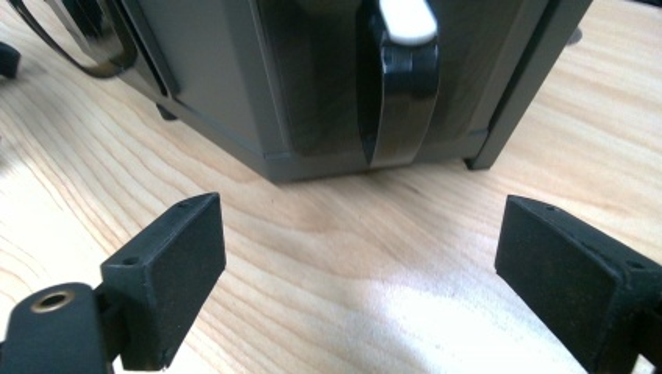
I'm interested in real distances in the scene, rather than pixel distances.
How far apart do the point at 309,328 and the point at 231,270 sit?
0.052 m

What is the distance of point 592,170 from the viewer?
22.0cm

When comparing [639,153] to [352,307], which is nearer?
[352,307]

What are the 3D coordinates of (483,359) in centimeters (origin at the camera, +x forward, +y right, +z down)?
(15.5, 7.0, 8.0)

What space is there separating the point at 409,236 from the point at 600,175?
0.137 meters

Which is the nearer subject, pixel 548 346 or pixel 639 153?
pixel 548 346

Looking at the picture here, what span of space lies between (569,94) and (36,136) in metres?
0.394

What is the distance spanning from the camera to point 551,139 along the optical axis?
23.8cm

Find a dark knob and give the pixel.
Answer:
[402,86]

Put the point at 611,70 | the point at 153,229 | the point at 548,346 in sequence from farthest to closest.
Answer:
the point at 611,70, the point at 548,346, the point at 153,229

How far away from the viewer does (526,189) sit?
8.33 inches

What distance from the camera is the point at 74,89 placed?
263 millimetres

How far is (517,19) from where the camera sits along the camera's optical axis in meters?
0.130

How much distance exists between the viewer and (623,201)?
20.6 centimetres

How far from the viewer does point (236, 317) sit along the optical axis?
0.542 feet

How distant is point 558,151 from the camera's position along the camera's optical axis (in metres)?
0.231

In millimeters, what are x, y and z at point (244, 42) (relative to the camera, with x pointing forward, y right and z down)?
(129, -33, -55)

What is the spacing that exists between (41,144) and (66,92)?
54 millimetres
